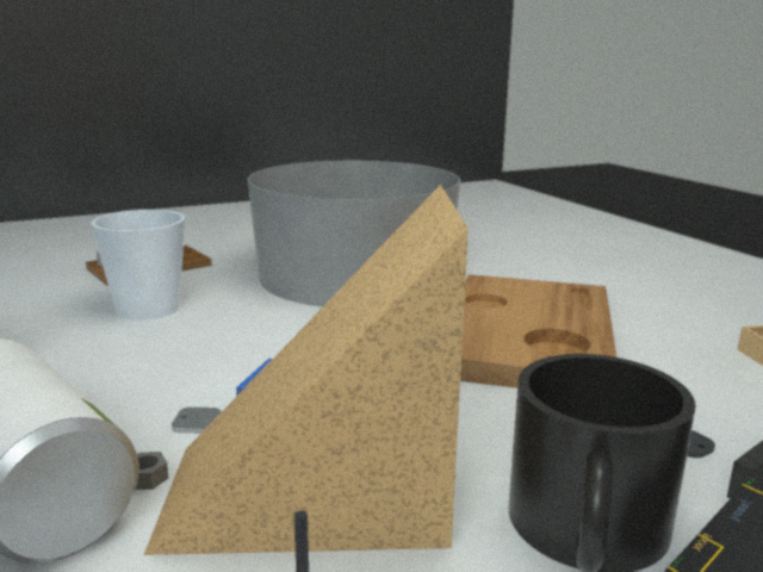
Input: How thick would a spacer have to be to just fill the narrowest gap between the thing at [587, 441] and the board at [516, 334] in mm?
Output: 90
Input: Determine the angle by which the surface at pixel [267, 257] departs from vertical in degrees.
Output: 4
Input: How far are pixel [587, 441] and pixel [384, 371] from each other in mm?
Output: 87
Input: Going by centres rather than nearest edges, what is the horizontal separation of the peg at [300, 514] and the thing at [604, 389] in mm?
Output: 165
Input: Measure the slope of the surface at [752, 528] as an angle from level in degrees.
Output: 12
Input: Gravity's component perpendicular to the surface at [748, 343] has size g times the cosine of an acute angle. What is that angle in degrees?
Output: 90
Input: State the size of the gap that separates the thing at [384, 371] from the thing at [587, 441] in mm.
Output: 31
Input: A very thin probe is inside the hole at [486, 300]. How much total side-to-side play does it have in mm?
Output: 35
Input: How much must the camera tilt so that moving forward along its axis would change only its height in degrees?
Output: 71
